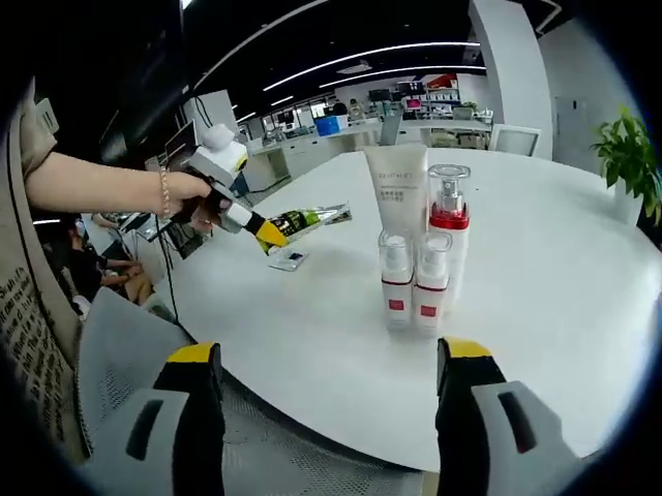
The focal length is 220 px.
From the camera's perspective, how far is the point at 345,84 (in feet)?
14.494

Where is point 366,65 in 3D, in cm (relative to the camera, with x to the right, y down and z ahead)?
(92.8, -448.9, 390.1)

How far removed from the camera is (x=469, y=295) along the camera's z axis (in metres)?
0.236

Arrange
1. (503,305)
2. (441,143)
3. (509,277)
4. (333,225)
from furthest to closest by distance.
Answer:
(441,143) > (333,225) > (509,277) > (503,305)

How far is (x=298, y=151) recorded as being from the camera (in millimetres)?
2760

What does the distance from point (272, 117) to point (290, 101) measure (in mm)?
623

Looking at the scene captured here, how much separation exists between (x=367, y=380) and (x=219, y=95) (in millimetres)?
5162

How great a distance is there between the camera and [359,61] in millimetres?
3813

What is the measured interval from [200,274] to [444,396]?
52.2 centimetres

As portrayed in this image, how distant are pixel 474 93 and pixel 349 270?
230.58 inches

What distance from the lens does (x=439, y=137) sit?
3341mm

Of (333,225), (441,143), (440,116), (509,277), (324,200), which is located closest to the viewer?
(509,277)

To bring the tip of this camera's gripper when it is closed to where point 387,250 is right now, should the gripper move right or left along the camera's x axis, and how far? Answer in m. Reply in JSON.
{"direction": "right", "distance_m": 0.036}

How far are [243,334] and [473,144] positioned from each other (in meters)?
4.020

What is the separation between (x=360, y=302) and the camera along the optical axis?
0.281m

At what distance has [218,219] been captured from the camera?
27.5cm

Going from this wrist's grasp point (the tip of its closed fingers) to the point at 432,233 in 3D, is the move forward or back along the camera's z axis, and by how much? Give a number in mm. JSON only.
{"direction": "forward", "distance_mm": 38}

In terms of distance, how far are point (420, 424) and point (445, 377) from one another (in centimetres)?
11.8

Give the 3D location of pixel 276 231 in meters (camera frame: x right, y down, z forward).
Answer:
(-0.071, -0.022, 0.290)

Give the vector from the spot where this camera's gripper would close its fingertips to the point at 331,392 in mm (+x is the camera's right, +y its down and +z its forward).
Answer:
(-9, 91, 59)

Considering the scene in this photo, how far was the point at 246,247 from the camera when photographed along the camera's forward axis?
498 mm

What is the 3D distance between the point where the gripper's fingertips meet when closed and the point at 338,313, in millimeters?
149

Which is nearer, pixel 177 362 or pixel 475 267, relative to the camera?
pixel 177 362

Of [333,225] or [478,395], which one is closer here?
[478,395]

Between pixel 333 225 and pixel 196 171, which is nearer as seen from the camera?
pixel 196 171

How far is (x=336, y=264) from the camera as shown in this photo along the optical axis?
1.187 ft

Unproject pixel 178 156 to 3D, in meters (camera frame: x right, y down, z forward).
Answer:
(-0.555, -0.338, 0.611)
